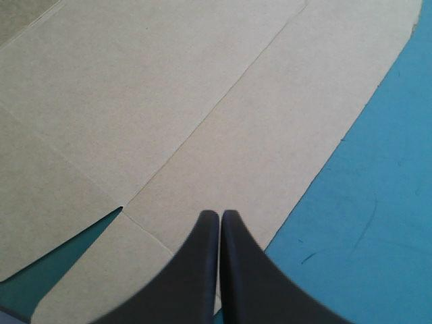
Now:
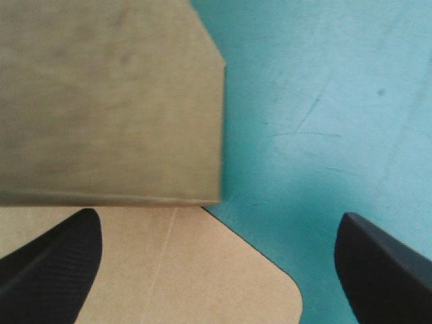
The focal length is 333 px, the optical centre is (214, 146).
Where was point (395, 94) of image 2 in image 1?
out of view
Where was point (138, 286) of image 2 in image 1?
[190, 107]
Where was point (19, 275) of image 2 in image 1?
on the gripper
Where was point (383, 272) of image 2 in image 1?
on the gripper
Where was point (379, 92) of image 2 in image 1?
out of view
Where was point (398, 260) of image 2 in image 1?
on the gripper
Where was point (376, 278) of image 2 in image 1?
on the gripper
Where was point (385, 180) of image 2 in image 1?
[368, 28]
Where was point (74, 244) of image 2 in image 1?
on the gripper
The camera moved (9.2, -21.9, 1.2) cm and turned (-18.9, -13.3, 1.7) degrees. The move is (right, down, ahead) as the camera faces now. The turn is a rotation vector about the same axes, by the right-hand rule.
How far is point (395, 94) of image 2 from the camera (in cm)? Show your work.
In image 1: out of view, so can't triangulate
Estimated depth: about 20.5 cm
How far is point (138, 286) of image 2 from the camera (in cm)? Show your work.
In image 1: (190, 107)
Lens distortion: small
Without the rotation = (190, 107) rotated by (18.9, 13.3, -1.7) degrees = (267, -15)
Parallax in y = -15 - 286 = -301 px
Pixels from centre = -15 - 146 = -161 px
Depth = (focal length * move down - pixels from centre * move ahead) / parallax = (333 * (-21.9) - (-161) * 1.2) / (-301) = (-7292.7 - (-193.2)) / (-301) = -7099.5 / (-301) = 23.6 cm
